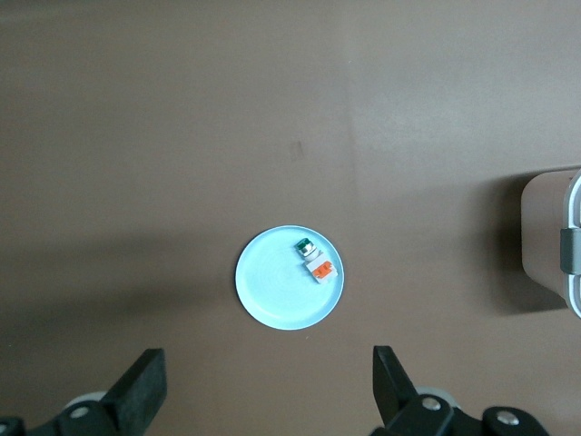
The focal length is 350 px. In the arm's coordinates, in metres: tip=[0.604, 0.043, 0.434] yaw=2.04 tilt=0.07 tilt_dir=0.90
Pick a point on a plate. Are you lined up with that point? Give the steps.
Plate: pixel (271, 282)
Where the gripper would land: (280, 219)
Error right in the image: about -0.018 m
Error up in the image: about -0.108 m
Image right, in the arm's axes = (cos(yaw), sin(yaw)) = (cos(2.04), sin(2.04)) = (-0.452, 0.892)
Image up, in the arm's axes = (-sin(yaw), cos(yaw)) = (-0.892, -0.452)
Move = error right * image right + error up * image up = -0.018 * (-0.452, 0.892) + (-0.108) * (-0.892, -0.452) = (0.104, 0.033) m
New position = tip + move = (0.604, 0.043) + (0.104, 0.033) = (0.708, 0.076) m
Length of the move = sqrt(0.104^2 + 0.033^2) = 0.109 m
Lined up (within 0.02 m)? 0.109 >= 0.02, so no
